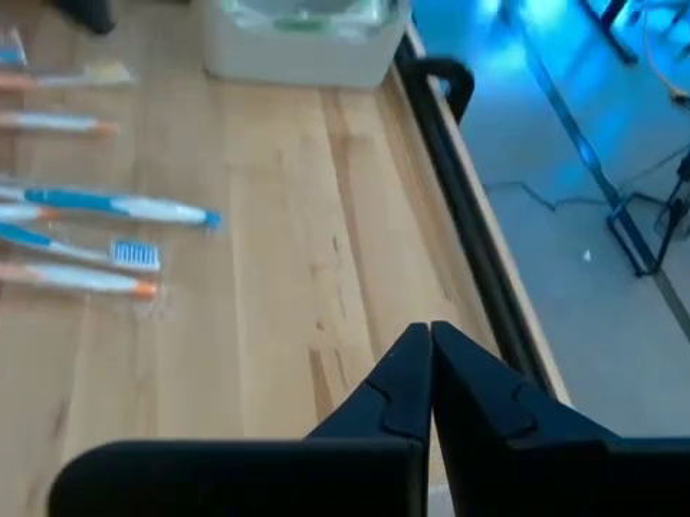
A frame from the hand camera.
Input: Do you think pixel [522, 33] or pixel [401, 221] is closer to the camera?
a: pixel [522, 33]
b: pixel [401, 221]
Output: b
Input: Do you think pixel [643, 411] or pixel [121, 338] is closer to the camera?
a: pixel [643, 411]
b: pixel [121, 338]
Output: b
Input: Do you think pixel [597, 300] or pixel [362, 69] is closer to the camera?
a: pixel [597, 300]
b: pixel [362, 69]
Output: b
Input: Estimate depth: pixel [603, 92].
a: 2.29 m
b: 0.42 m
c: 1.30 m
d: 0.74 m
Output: a
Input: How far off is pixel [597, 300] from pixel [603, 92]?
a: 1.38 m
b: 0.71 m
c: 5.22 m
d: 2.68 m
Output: a
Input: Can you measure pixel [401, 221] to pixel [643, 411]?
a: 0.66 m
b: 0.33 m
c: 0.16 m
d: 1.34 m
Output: d
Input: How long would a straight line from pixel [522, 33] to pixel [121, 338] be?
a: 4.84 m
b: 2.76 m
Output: b
